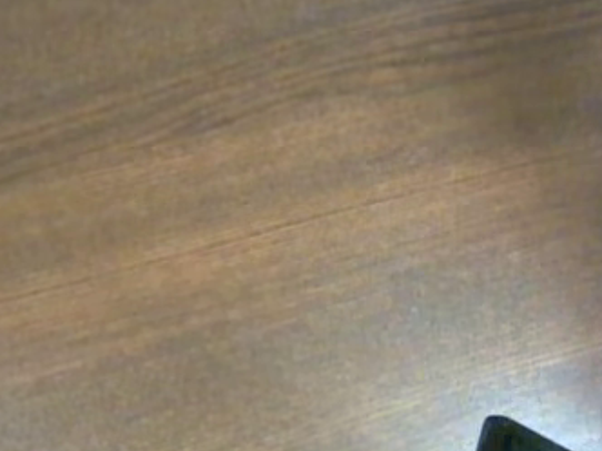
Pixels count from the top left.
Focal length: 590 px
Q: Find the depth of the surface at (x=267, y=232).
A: 30.8 cm.
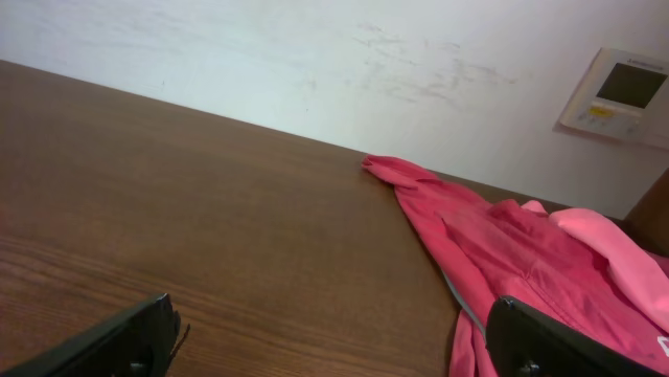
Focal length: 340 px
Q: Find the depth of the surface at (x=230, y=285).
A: 30.9 cm.
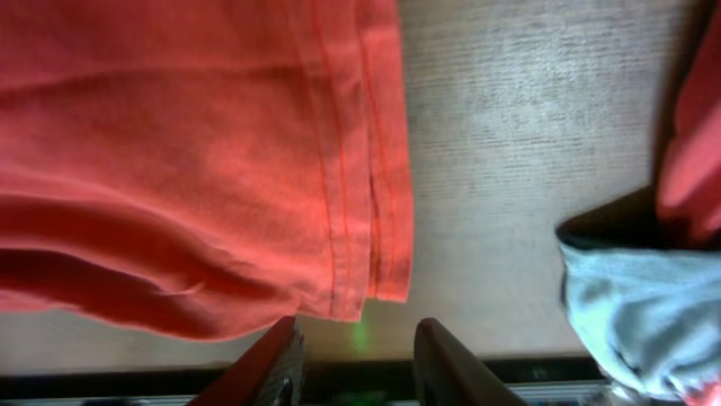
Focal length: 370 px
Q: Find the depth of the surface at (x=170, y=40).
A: 8.8 cm.
